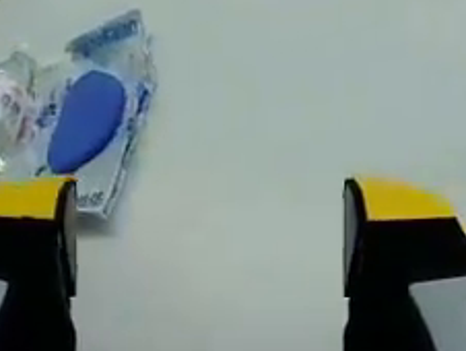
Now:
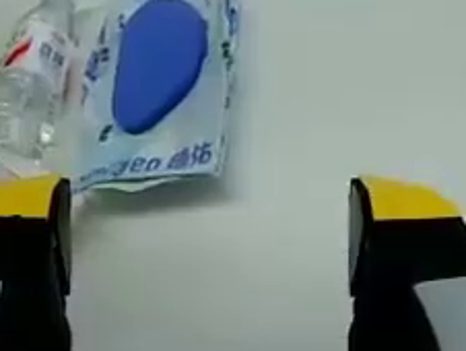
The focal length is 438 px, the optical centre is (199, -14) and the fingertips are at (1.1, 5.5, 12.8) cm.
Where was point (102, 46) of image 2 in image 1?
[51, 102]
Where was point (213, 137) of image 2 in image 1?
[107, 187]
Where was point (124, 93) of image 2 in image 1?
[57, 143]
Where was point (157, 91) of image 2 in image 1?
[79, 146]
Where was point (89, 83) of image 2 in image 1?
[37, 130]
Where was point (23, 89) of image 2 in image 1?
out of view
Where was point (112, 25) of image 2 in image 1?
[61, 86]
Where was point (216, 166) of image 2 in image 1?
[104, 209]
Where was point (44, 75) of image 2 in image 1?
[2, 119]
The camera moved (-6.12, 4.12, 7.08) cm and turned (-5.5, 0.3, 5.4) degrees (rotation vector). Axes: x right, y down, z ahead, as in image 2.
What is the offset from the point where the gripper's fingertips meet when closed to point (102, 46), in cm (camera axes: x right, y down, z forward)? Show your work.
In image 1: (51, 102)
Lens distortion: too large to triangulate
Depth ≈ 34.8 cm
Right of the camera ≈ -8.0 cm
Down from the camera ≈ 4.9 cm
Offset = (right, down, depth) − fingertips = (-8.0, 4.9, 34.8) − (1.1, 5.5, 12.8) = (-9.1, -0.6, 22.0) cm
Between the fingers? no
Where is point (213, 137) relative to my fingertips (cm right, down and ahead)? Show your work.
In image 1: (107, 187)
Lens distortion: too large to triangulate
Depth ≈ 21.9 cm
Right of the camera ≈ 0.7 cm
Down from the camera ≈ 7.9 cm
Offset = (right, down, depth) − fingertips = (0.7, 7.9, 21.9) − (1.1, 5.5, 12.8) = (-0.4, 2.4, 9.1) cm
Between the fingers? no
